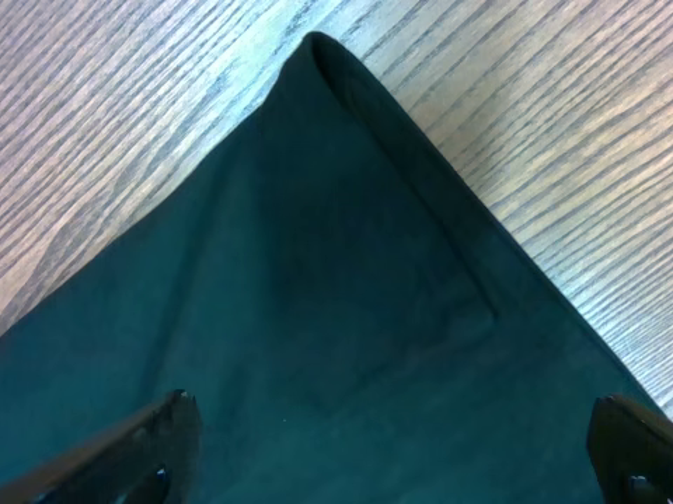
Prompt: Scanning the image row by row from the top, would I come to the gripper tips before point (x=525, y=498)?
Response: Yes.

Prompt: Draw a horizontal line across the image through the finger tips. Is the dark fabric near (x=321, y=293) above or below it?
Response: Above.

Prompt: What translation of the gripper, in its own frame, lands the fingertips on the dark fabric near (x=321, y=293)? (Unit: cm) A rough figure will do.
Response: Left 4 cm, then down 5 cm, then forward 13 cm.

